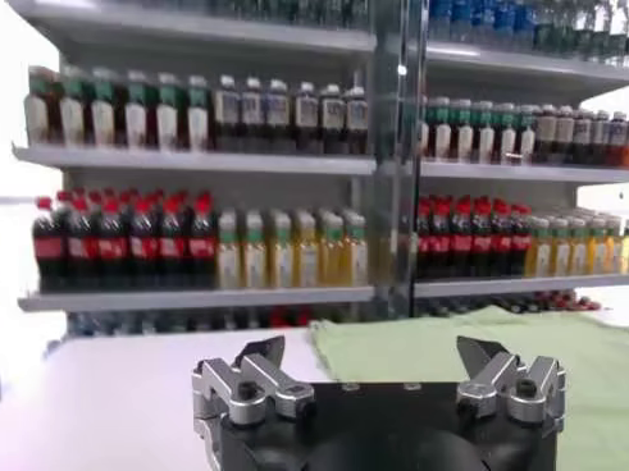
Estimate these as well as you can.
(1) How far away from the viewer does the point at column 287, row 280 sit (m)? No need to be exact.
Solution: It's 1.02 metres away.
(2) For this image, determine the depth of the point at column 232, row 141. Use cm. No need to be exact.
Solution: The point at column 232, row 141 sits about 100 centimetres away.
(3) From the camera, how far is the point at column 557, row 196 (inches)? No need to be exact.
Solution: Roughly 67 inches.
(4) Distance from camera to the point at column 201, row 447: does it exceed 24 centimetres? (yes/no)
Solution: yes
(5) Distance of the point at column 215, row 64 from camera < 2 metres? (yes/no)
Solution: yes
